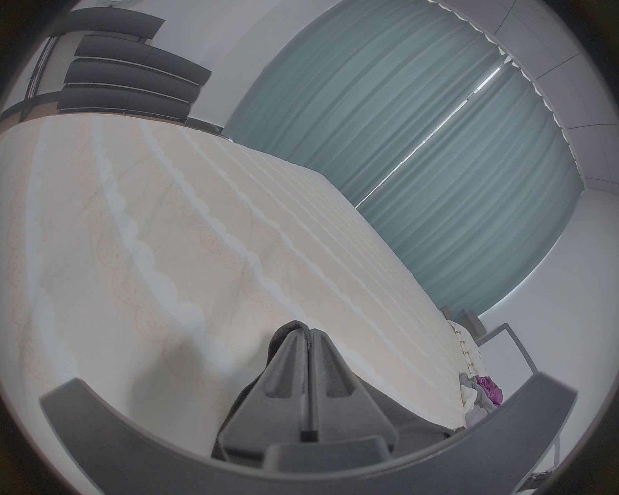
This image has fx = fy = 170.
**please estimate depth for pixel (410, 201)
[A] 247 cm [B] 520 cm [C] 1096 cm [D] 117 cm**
D

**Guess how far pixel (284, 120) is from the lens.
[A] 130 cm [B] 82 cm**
A

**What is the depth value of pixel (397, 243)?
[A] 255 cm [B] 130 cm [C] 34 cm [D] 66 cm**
B

